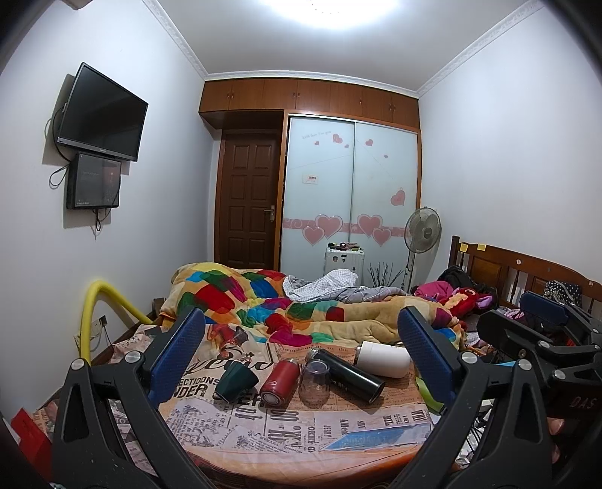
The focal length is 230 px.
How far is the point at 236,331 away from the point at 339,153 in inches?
81.88

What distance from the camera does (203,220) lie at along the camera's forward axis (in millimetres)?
2811

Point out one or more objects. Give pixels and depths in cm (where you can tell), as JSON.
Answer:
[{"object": "clear cup", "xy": [315, 383]}, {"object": "red can-shaped cup", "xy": [279, 382], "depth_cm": 41.6}, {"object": "black flask", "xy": [346, 374], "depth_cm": 44.8}, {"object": "wooden headboard", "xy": [527, 271]}, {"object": "yellow padded rail", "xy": [87, 312]}, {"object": "dark green cup", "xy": [235, 380], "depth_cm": 41.0}]

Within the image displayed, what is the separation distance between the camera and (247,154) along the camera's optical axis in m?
2.85

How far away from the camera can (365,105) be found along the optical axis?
2.17 meters

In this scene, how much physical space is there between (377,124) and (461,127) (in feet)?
3.23

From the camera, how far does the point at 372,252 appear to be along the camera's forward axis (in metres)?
2.40

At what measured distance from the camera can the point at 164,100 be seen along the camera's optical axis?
143.1cm

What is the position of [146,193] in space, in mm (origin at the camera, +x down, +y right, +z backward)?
(-386, -1208, -1485)

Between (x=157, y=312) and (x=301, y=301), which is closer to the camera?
(x=301, y=301)

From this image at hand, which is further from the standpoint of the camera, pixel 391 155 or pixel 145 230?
pixel 391 155

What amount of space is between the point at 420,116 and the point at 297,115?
144.8 centimetres

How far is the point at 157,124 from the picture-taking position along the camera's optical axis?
4.708ft

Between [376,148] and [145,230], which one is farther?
[376,148]

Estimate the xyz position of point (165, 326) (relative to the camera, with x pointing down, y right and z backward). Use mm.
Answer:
(354, -575, -811)

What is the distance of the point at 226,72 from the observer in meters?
2.02

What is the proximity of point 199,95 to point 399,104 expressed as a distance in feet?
7.51

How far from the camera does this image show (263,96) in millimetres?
2142
